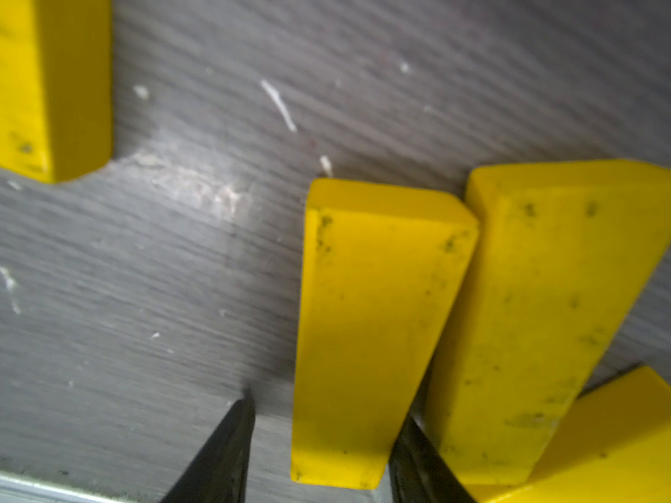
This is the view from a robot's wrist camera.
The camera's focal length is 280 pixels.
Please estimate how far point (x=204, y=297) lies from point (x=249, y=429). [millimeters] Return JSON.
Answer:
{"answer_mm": 45}
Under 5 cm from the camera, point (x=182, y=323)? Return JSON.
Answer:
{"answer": false}
